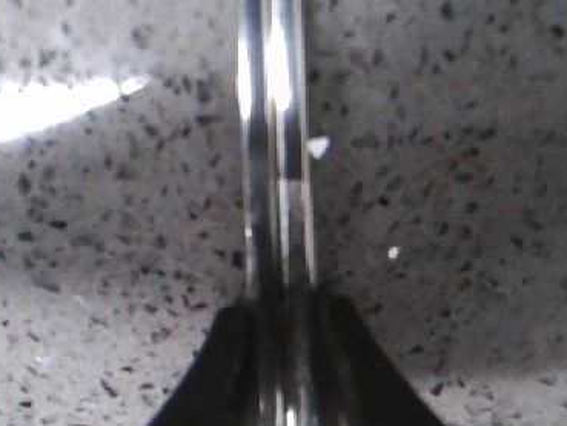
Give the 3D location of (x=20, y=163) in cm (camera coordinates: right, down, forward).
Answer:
(-3.9, -0.7, 11.2)

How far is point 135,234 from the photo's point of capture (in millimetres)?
118

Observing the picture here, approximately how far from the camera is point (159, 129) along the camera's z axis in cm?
11.1

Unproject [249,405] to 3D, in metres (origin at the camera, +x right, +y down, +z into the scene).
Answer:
(-0.004, 0.021, 0.086)

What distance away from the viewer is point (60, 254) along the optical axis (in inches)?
4.66

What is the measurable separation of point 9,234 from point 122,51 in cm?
3.4

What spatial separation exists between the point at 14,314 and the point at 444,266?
0.227ft

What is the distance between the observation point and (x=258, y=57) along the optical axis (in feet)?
0.351

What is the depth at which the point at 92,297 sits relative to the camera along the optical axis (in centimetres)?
12.2

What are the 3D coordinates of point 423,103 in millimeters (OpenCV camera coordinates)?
(21, -16, 112)

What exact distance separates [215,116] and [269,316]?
3.3 centimetres

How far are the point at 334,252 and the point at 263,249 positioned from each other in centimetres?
1.1

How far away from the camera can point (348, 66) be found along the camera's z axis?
0.109m

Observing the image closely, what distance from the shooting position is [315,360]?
0.095m

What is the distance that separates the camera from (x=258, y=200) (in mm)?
115

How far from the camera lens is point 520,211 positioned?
0.120 metres

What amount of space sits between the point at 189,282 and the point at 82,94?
0.034m

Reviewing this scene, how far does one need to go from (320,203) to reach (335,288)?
1.5 cm
